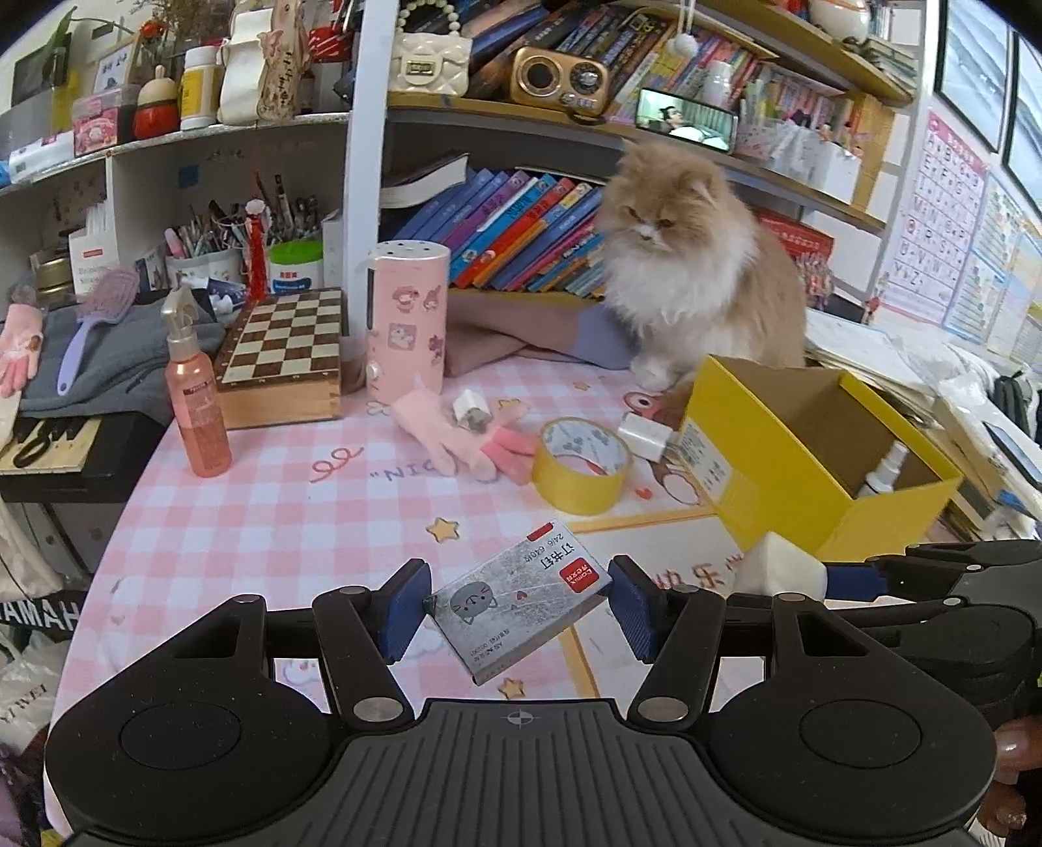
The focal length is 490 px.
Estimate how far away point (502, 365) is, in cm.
62.0
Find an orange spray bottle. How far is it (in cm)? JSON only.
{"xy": [189, 372], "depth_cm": 32.1}
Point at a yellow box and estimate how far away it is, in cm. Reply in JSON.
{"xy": [779, 445], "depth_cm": 35.8}
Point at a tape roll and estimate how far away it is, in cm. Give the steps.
Location: (570, 481)
Opposite edges: (536, 452), (623, 483)
Span in the image = sqrt((623 - 536)**2 + (483 - 452)**2) = 92 px
Real span ~ 7.9 cm
Depth = focal length * real span / span in the image = 490 * 7.9 / 92 = 42.1 cm
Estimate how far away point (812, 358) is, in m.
0.588
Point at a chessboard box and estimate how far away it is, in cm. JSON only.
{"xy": [269, 384], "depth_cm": 42.6}
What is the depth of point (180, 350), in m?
0.310
